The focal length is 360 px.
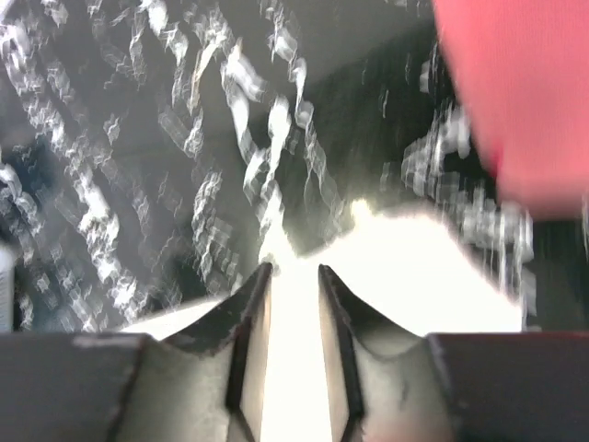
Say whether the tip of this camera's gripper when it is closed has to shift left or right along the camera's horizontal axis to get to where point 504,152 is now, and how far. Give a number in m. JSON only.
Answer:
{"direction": "right", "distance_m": 0.071}

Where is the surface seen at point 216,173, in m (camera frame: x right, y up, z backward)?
(-0.057, 0.036, -0.251)

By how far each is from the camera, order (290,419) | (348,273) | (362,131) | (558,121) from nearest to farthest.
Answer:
(558,121) < (362,131) < (348,273) < (290,419)

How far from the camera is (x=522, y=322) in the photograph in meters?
0.183

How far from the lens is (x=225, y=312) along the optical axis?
0.094 meters

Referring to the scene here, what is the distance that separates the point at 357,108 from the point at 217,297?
0.187 m

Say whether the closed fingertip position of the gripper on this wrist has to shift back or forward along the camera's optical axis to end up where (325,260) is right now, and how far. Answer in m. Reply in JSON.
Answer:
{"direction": "forward", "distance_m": 0.081}

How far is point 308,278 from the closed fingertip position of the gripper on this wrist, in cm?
9.4

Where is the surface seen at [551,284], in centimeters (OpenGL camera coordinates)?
(12.1, -2.9, -17.1)

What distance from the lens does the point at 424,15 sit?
161 mm

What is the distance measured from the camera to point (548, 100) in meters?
0.108

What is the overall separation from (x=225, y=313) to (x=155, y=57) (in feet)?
0.719

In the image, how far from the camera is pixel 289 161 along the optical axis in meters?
0.220

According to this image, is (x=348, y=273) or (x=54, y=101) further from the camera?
(x=54, y=101)

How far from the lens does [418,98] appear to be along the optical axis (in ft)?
0.568

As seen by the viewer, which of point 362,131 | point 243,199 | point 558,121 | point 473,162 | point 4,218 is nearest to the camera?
point 558,121

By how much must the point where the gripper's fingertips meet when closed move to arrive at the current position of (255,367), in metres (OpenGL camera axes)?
(-0.011, -0.023, 0.042)

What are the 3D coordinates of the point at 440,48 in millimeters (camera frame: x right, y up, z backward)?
(64, 80, -162)

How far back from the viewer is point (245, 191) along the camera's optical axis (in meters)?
0.244

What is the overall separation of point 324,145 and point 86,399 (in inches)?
7.37

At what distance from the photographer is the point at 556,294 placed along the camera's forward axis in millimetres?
171

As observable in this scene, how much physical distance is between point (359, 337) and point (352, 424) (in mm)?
17

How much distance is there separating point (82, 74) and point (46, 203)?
16.9 centimetres

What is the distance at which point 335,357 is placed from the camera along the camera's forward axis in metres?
0.102

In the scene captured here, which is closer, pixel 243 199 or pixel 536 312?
pixel 536 312

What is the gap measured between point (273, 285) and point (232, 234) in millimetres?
48

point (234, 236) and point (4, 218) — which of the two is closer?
point (234, 236)
